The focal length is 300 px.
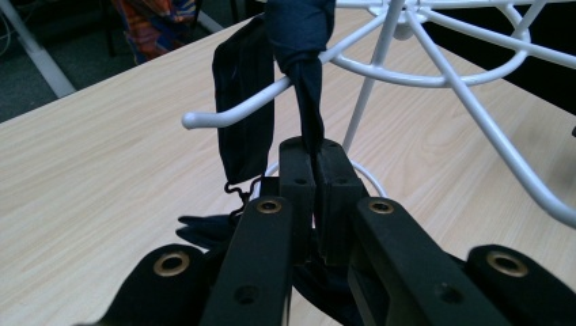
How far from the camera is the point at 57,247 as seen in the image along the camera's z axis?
0.248 metres

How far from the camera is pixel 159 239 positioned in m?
0.259

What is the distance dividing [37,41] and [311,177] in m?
1.735

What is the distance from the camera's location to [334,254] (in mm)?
88

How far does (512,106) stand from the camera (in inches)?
16.37

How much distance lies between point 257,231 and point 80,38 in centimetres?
175.8

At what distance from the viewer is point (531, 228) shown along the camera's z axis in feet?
0.988

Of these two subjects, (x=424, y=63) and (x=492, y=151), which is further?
(x=424, y=63)

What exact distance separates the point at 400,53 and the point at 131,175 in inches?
16.39

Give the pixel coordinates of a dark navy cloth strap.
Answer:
(307, 95)

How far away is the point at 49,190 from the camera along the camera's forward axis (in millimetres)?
277

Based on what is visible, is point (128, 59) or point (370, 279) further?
point (128, 59)

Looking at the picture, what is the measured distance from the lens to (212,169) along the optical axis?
0.307 meters

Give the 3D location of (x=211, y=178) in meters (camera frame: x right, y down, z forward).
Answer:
(-0.078, 0.016, 0.301)

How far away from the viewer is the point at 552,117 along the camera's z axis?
0.410 metres

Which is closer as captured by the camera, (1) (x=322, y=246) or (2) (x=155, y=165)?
(1) (x=322, y=246)

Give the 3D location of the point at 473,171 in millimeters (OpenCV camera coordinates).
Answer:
(213, 10, 338)

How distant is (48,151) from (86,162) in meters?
0.044
